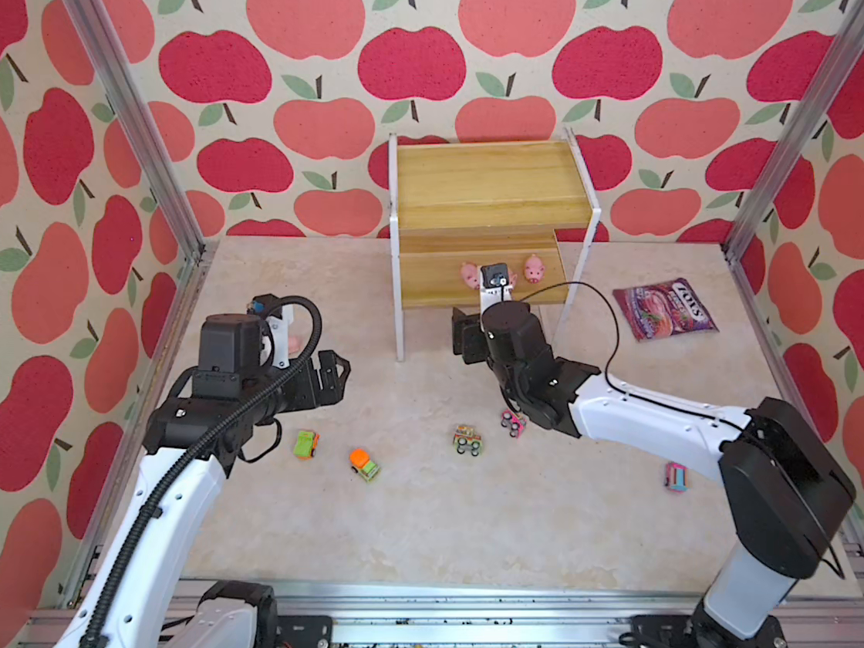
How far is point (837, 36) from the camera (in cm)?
91.6
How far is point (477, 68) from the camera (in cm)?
97.9
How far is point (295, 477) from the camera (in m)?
0.91
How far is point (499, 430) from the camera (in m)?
0.96
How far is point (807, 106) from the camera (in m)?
0.99
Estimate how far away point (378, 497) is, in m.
0.89
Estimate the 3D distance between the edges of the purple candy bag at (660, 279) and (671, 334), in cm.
11.9
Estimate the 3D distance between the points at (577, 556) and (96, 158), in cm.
97.8
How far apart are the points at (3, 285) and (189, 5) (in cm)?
50.5
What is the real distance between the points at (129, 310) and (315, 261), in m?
0.36
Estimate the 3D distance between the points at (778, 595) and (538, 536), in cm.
35.5
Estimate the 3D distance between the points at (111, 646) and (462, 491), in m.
0.57
